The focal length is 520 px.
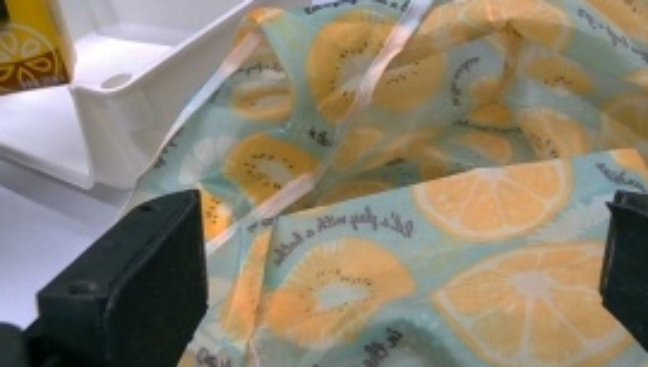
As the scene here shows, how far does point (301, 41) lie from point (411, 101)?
0.06 m

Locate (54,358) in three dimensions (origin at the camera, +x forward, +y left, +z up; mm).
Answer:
(66, 33, -22)

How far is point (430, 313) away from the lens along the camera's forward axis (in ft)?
0.43

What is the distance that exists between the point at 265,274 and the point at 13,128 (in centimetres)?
33.7

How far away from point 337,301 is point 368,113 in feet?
0.32

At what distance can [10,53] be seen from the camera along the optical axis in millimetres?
259

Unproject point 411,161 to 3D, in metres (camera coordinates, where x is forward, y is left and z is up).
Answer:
(0.246, -0.042, 0.010)

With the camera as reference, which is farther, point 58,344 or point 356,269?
point 356,269

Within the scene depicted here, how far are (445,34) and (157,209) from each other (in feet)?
0.49

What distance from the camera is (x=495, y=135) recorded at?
0.24 meters

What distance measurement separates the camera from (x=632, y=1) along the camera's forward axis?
0.19m

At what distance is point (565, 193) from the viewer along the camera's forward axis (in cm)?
15.9

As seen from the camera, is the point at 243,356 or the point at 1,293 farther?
the point at 1,293

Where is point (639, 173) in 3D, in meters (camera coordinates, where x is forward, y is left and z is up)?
(0.160, -0.101, 0.003)

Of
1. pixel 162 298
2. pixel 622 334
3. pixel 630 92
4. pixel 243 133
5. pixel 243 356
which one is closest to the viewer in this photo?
pixel 162 298

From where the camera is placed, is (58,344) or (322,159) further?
(322,159)

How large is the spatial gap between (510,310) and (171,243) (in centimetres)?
8.5

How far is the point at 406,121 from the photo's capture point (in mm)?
237

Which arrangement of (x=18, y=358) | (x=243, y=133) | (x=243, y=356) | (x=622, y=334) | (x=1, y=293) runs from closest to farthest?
(x=18, y=358) → (x=622, y=334) → (x=243, y=356) → (x=243, y=133) → (x=1, y=293)

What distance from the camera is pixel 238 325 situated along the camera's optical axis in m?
0.16

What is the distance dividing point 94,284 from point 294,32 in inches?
6.11

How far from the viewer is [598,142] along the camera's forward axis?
8.18 inches

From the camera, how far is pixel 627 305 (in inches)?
3.34
